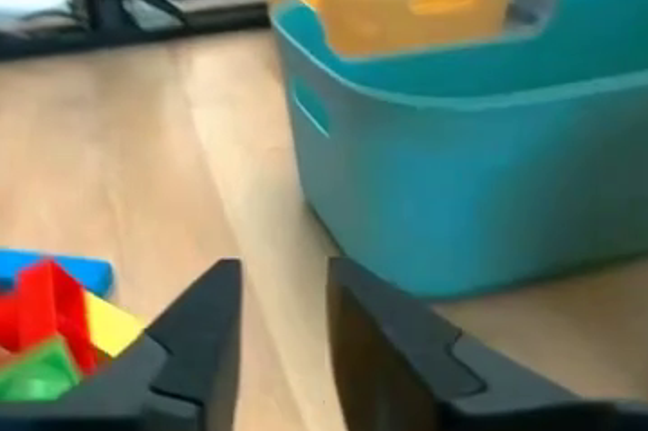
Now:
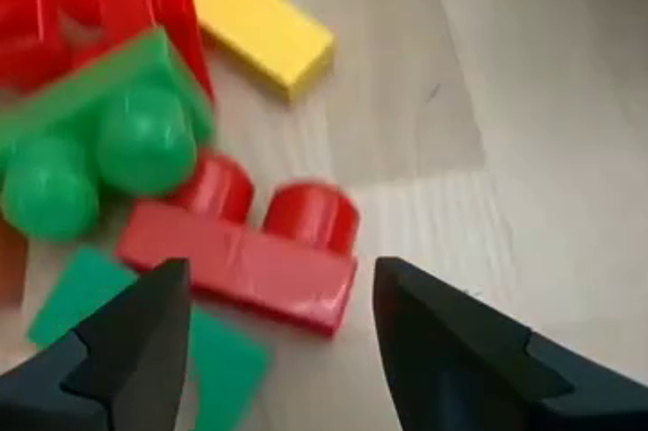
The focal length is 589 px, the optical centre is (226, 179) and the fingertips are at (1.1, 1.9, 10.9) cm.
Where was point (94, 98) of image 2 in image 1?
[3, 379]
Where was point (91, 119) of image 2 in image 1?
out of view
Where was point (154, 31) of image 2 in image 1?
[54, 335]
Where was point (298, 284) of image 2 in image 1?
out of view
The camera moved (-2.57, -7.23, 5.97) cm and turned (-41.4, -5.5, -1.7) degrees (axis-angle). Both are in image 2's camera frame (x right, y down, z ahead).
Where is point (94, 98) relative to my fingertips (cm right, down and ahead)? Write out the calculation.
In image 1: (3, 379)
Lens distortion: small
Without the rotation = (3, 379) rotated by (41.4, 5.5, 1.7) degrees = (63, -73)
Parallax in y = -73 - 98 = -171 px
Pixels from centre = -73 - 179 = -252 px
Depth = (focal length * move down - pixels from centre * move ahead) / parallax = (589 * (-7.23) - (-252) * 5.97) / (-171) = (-4258.47 - (-1504.44)) / (-171) = -2754.03 / (-171) = 16.1 cm
Right of the camera = (x - centre x) * depth / focal length = (94 - 226) * 16.1 / 589 = -3.6 cm
Down from the camera = (y - centre y) * depth / focal length = (98 - 179) * 16.1 / 589 = -2.2 cm
From the fingertips = (right, down, depth) - fingertips = (-3.6, -2.2, 16.1) - (1.1, 1.9, 10.9) = (-4.7, -4.1, 5.2) cm
Would closing now pinch that exact spot? no
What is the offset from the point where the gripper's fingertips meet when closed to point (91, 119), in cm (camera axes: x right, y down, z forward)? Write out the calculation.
In image 1: out of view, so can't triangulate
Depth by eye ≈ 16.4 cm
Right of the camera = (x - centre x) * depth / focal length = (91 - 226) * 16.4 / 589 = -3.8 cm
Down from the camera = (y - centre y) * depth / focal length = (119 - 179) * 16.4 / 589 = -1.7 cm
From the fingertips = (right, down, depth) - fingertips = (-3.8, -1.7, 16.4) - (1.1, 1.9, 10.9) = (-4.9, -3.6, 5.5) cm
Would closing now pinch that exact spot? no
